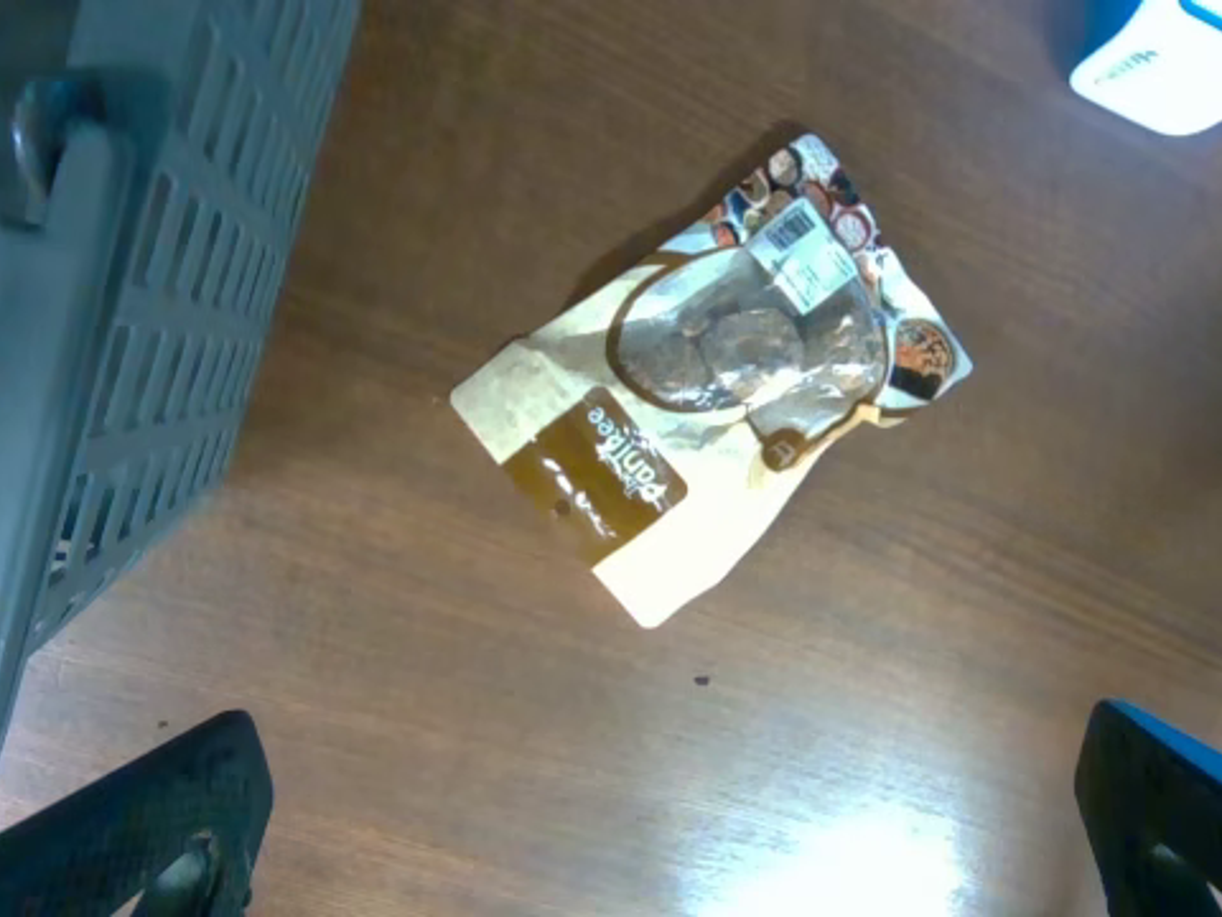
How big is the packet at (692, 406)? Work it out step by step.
Real size ≈ 22.2 cm
Opposite edges: (548, 511), (896, 259)
Size in pixels = sqrt((896 - 548)^2 + (511 - 259)^2) = 430 px
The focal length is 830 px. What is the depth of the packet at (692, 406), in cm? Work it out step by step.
Distance from the camera = focal length * real size / size in pixels = 830 * 22.2 / 430 = 42.9 cm
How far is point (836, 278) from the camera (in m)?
0.423
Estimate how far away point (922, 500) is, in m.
0.470
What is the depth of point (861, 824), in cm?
48.0
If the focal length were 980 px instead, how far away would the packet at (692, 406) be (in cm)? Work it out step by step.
Distance from the camera = focal length * real size / size in pixels = 980 * 22.2 / 430 = 50.6 cm
